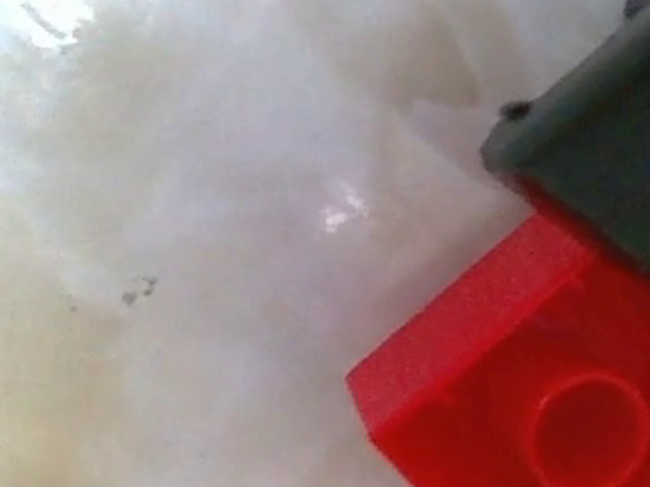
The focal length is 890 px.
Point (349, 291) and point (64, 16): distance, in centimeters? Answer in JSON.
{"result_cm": 4.1}
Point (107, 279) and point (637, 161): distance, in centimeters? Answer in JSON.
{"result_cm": 5.9}
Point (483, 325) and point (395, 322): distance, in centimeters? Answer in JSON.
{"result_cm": 1.9}
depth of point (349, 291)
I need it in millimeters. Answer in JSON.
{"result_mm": 101}
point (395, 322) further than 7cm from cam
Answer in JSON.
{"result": true}
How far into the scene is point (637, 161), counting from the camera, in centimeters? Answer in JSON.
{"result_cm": 6.2}
